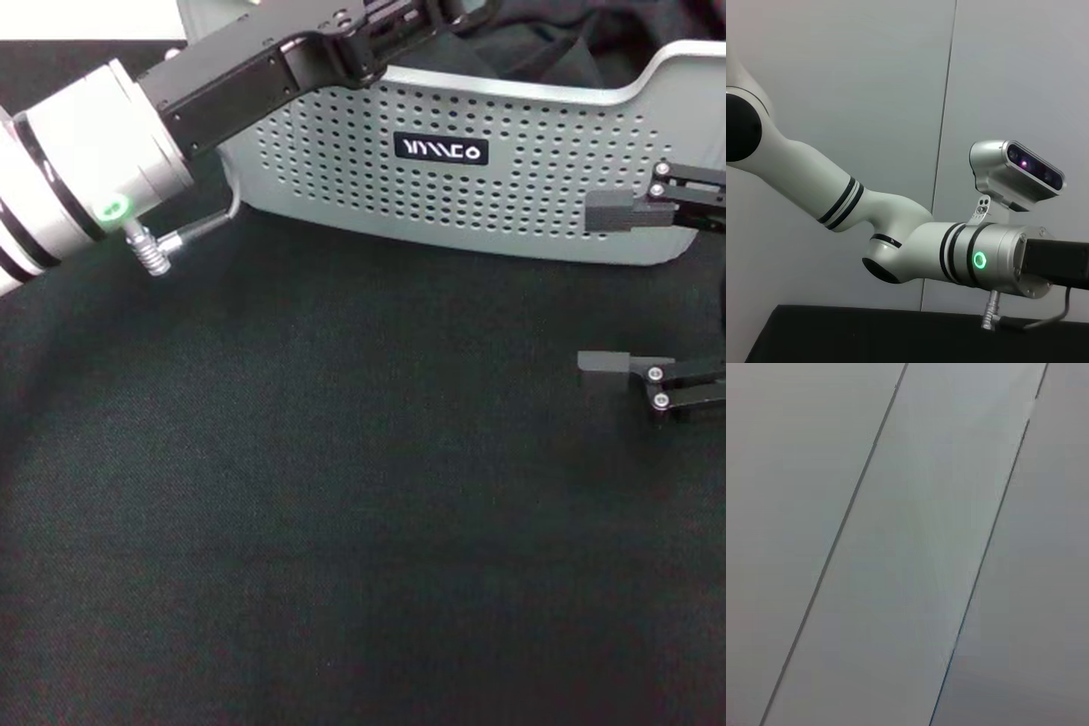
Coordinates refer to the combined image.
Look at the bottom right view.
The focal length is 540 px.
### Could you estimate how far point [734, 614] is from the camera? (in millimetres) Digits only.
413

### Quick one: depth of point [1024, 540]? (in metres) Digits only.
0.829

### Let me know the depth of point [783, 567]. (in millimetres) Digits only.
449

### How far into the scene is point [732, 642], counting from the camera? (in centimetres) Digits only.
41.6

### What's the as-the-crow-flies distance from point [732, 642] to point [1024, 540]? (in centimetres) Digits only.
52.6

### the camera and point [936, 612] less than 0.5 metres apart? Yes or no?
No.

